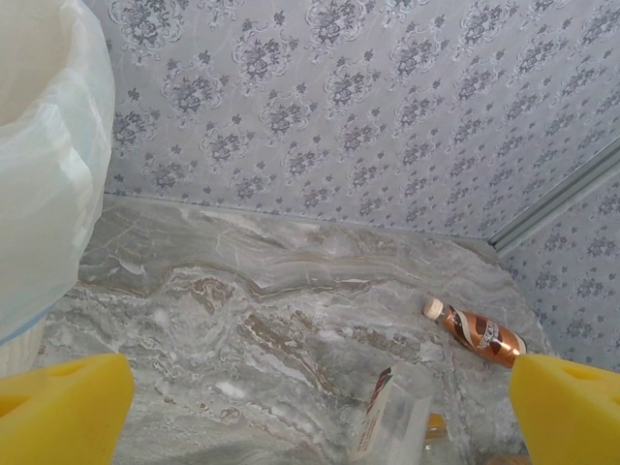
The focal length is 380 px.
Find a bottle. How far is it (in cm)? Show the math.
Position in the image: (480, 334)
Endpoints: (466, 347), (481, 317)
Size in the image = sqrt((481 - 466)^2 + (347 - 317)^2) = 34 px
Real size ≈ 5.4 cm
Depth = focal length * real size / size in the image = 380 * 5.4 / 34 = 60.4 cm
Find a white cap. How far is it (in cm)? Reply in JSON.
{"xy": [433, 307], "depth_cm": 61.1}
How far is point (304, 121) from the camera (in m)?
0.496
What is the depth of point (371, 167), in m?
0.604
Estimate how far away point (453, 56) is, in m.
0.474
